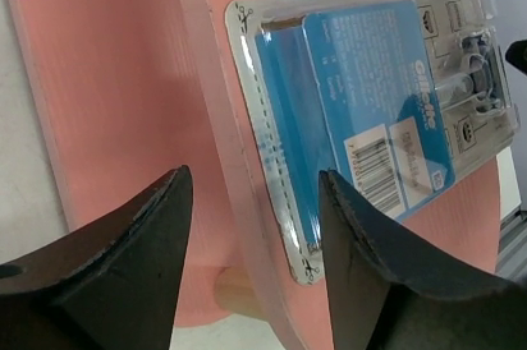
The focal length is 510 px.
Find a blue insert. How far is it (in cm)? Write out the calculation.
Location: (379, 107)
Endpoints: (331, 9), (380, 203)
Apparent size = √((380 - 331)² + (203 - 9)²) = 200 px
Physical size ≈ 8.0 cm
Depth = focal length · physical size / apparent size = 510 · 8.0 / 200 = 20.4 cm
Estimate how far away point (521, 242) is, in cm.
74.3
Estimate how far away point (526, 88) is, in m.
0.784
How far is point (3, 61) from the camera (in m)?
0.297
